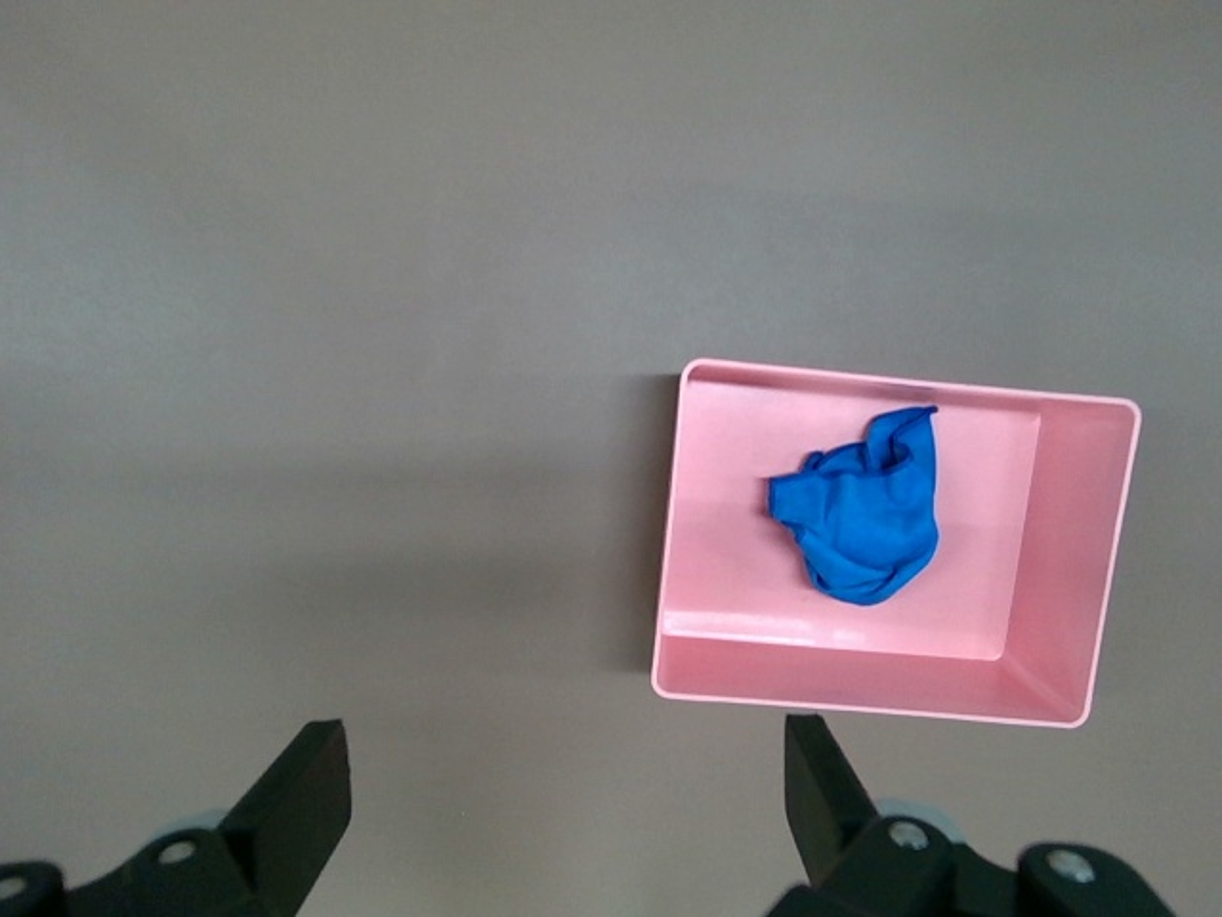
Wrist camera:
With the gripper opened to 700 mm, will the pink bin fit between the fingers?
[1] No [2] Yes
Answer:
[2] Yes
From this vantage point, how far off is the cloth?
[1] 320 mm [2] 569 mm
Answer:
[2] 569 mm
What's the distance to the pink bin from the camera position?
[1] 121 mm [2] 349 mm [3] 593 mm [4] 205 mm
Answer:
[3] 593 mm
